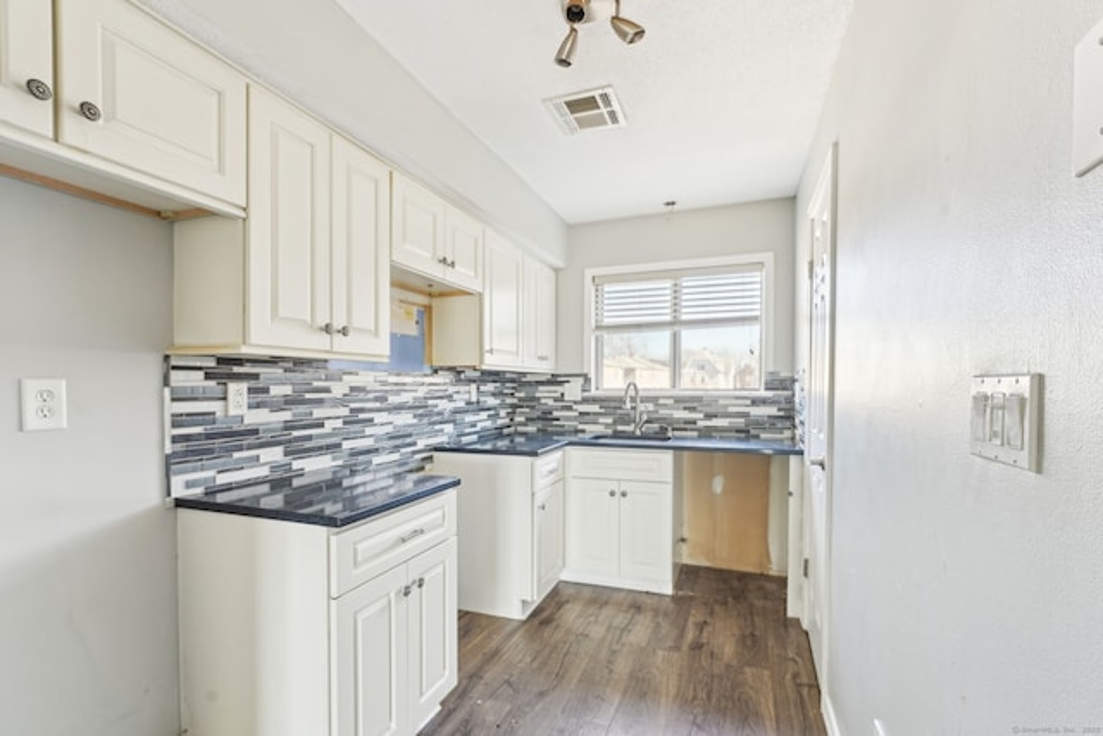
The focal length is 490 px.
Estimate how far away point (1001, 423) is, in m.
0.620
